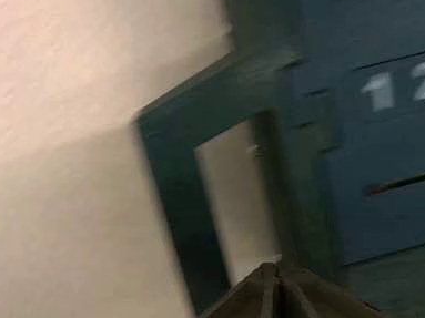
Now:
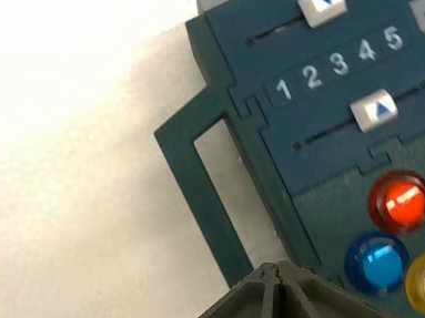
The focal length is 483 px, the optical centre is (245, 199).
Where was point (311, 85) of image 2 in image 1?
moved
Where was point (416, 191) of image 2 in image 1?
moved
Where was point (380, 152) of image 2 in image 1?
moved
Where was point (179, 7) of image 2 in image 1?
out of view
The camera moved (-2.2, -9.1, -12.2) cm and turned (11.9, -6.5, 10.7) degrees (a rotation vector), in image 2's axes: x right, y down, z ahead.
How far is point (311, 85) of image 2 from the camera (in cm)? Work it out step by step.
In image 1: it moved, so can't triangulate
Depth by eye ≈ 23.8 cm
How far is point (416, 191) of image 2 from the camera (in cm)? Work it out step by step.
In image 1: it moved, so can't triangulate
Depth by eye ≈ 23.8 cm
